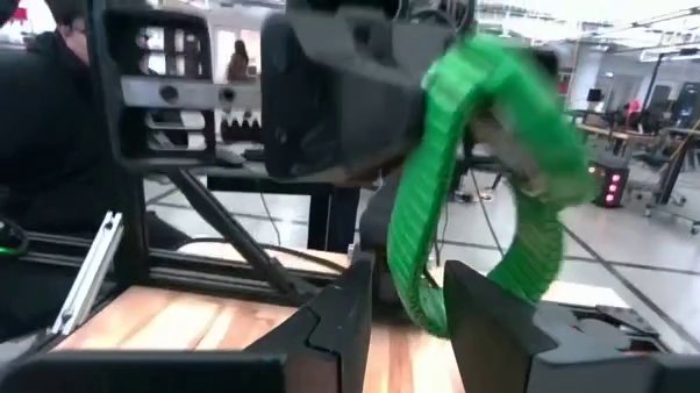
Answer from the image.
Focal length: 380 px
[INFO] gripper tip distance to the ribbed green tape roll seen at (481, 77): 2.3 inches.
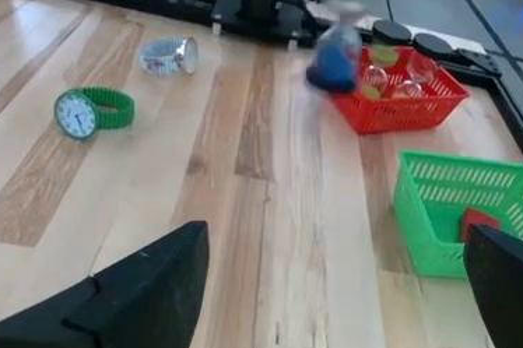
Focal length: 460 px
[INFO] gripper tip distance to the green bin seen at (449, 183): 14.6 inches.
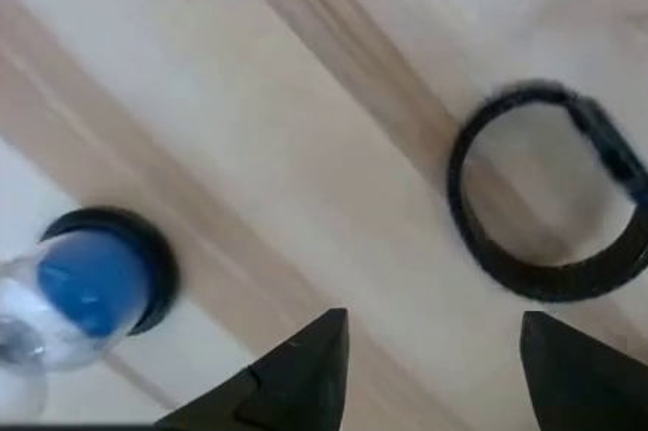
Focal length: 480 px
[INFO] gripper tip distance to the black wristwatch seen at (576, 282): 2.5 inches.
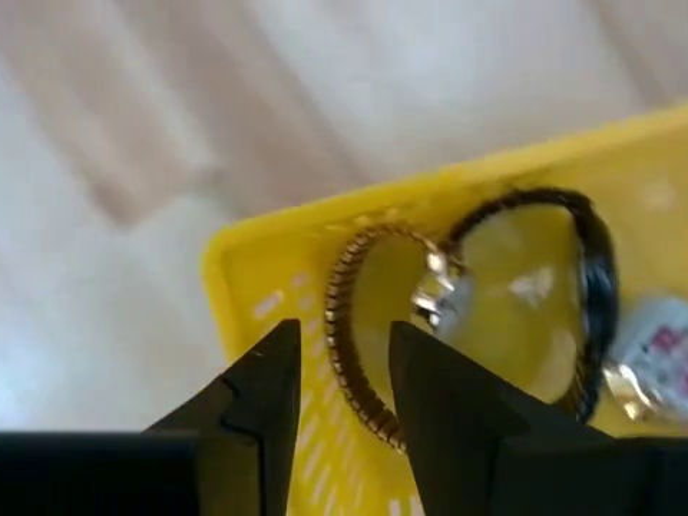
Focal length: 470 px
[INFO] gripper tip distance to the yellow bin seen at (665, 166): 4.2 inches.
